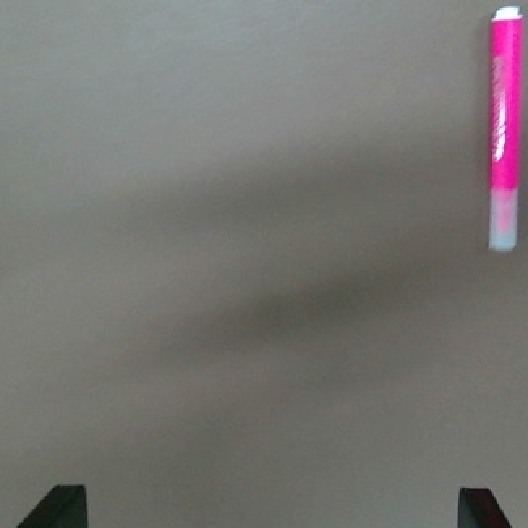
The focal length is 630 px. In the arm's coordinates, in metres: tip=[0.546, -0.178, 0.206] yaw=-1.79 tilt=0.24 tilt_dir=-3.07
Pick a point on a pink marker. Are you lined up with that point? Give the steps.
Pink marker: pixel (506, 29)
Where the gripper would land: (269, 260)
Error right in the picture ≈ 0.129 m
Error up in the picture ≈ 0.123 m
Picture right, in the arm's axes = (cos(yaw), sin(yaw)) = (cos(-1.79), sin(-1.79)) = (-0.217, -0.976)
Picture up, in the arm's axes = (-sin(yaw), cos(yaw)) = (0.976, -0.217)
Move = error right * picture right + error up * picture up = 0.129 * (-0.217, -0.976) + 0.123 * (0.976, -0.217) = (0.092, -0.153) m
Target = tip + move = (0.546, -0.178) + (0.092, -0.153) = (0.638, -0.331) m
Length of the move = sqrt(0.092^2 + (-0.153)^2) = 0.179 m
Lined up (within 0.02 m)? 0.179 >= 0.02, so no
